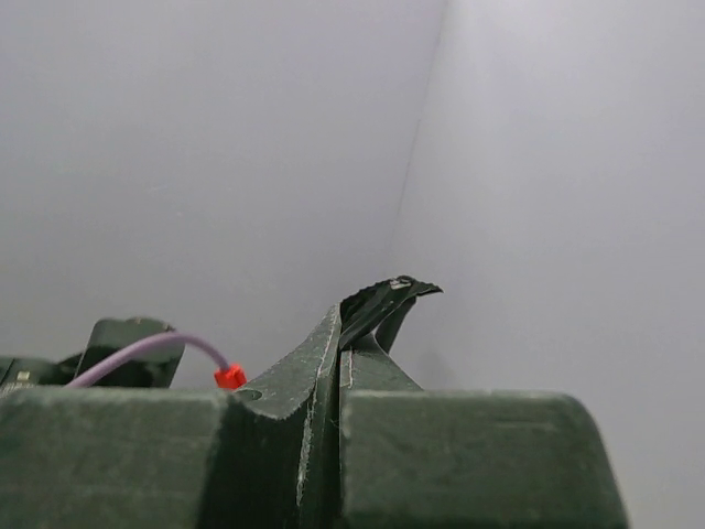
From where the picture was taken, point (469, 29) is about 704 millimetres away.
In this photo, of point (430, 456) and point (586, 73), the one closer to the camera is point (430, 456).
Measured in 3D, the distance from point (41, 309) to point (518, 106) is 764 millimetres.
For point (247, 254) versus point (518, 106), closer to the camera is point (518, 106).
